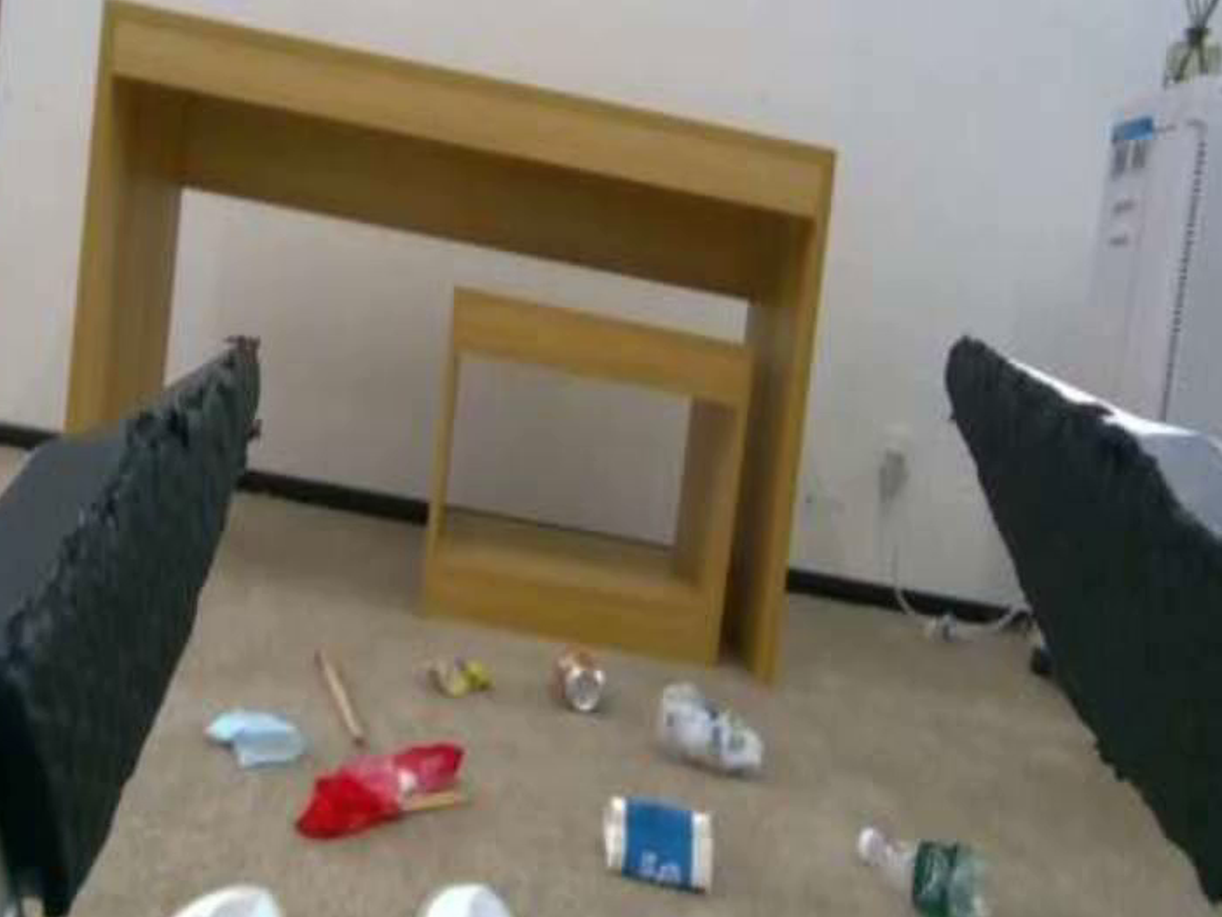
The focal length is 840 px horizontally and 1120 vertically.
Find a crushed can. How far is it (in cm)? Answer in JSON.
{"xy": [657, 842], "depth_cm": 94.7}
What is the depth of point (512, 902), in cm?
87.6
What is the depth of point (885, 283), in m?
2.186
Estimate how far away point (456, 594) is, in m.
1.557
